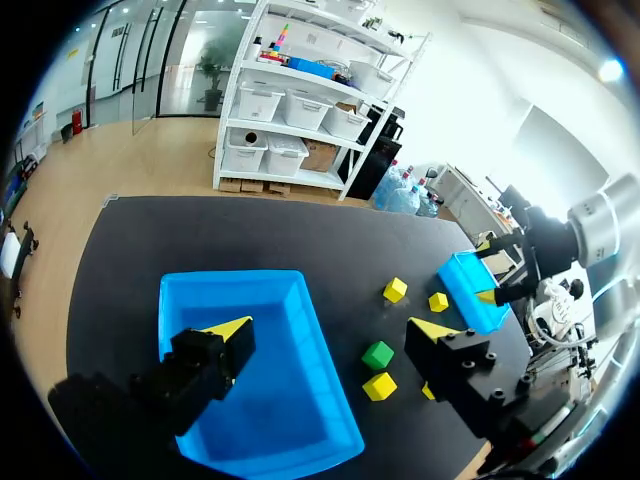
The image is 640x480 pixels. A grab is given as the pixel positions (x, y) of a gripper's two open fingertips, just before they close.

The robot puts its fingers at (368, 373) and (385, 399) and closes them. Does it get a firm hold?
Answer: Yes

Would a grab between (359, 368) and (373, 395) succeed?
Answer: No

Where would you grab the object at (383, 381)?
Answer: [[364, 375], [387, 399]]

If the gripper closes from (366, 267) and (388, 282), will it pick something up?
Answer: No

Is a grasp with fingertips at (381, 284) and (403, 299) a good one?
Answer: Yes

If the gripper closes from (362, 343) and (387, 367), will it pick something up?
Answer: Yes

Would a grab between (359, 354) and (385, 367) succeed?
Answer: Yes

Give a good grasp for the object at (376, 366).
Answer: [[361, 346], [386, 367]]

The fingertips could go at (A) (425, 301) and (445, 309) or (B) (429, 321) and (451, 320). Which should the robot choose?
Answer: A

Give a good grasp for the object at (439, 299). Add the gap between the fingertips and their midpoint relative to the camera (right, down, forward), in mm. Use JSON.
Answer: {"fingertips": [[429, 291], [435, 317]], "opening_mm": 66, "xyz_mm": [223, 129, 404]}

